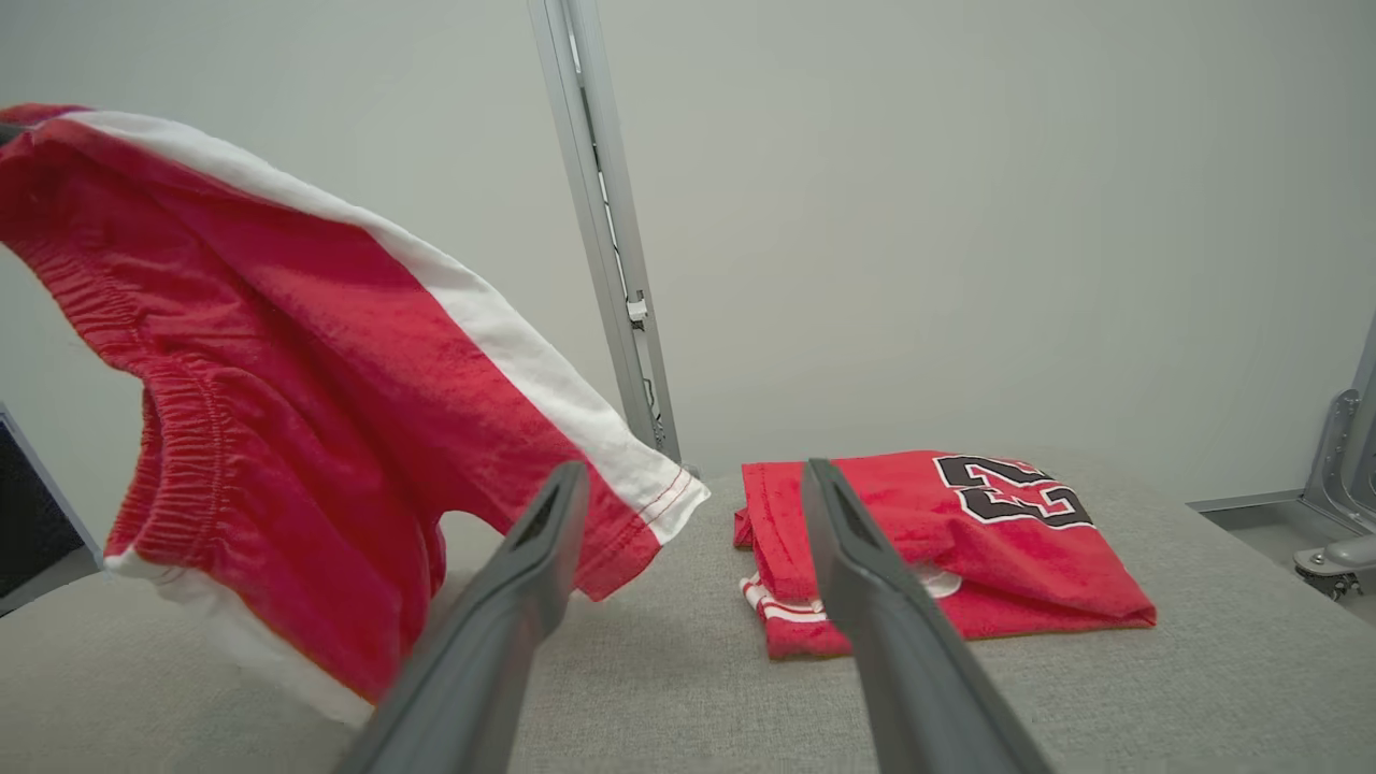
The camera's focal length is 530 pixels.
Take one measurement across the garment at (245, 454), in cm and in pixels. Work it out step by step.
Actual size ≈ 14.6 cm
Edge pixels: (152, 584), (407, 231)
Size in pixels = √((407 - 152)² + (584 - 231)²) = 435 px
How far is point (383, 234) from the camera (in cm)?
20.2
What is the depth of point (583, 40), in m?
0.611
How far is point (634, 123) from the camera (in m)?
0.638
